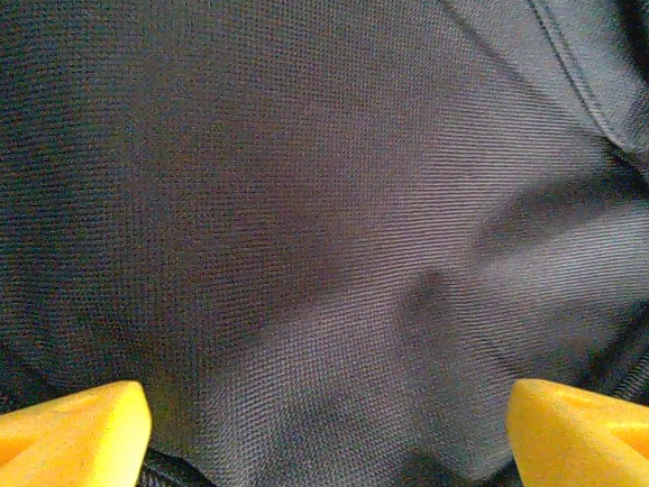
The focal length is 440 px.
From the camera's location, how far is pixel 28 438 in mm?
71

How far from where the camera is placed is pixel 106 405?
0.080 m

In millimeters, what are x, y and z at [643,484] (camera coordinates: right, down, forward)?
(41, 31, 57)

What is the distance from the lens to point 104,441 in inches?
3.04

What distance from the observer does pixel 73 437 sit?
6.9 centimetres

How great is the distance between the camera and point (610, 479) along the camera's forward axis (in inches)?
2.48

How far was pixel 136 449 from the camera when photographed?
91 millimetres

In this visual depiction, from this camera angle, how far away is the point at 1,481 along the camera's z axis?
0.057 metres

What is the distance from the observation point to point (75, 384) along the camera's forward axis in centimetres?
10.2
